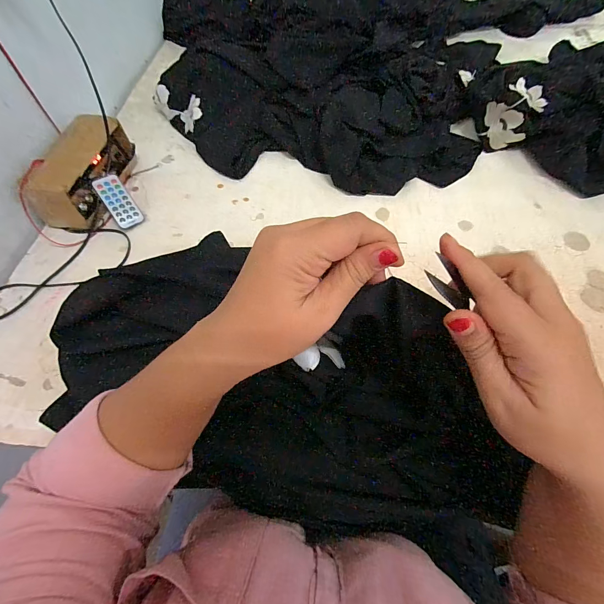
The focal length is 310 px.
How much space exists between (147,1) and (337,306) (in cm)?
94.5

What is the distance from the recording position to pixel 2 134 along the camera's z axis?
0.424 metres

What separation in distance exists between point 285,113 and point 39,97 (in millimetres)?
383

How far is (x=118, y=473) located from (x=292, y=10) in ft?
3.160

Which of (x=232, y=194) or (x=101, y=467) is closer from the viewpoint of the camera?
(x=101, y=467)

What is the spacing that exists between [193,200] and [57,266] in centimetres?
22.0

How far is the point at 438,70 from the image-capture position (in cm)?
63.8

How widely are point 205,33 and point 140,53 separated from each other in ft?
0.500

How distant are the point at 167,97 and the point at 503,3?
88.7 cm

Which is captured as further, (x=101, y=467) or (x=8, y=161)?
(x=8, y=161)

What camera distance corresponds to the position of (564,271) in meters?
0.437

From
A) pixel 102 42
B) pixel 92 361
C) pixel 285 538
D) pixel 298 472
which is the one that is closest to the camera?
pixel 285 538

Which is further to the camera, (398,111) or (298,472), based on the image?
(398,111)

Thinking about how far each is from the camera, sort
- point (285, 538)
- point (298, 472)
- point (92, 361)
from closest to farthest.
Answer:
point (285, 538)
point (298, 472)
point (92, 361)

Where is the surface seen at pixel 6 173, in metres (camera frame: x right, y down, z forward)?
(-0.407, -0.176, 0.433)

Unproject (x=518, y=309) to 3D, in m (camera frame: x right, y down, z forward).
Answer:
(0.114, 0.004, 0.166)

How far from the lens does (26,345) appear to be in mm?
393

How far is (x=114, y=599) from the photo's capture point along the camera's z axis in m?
0.195

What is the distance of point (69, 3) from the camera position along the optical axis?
0.530 meters

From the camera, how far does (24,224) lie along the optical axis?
465 millimetres

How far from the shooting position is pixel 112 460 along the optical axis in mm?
214

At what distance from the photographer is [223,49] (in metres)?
0.666

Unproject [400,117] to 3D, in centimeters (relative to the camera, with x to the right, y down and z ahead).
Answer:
(17.1, -32.1, 54.7)
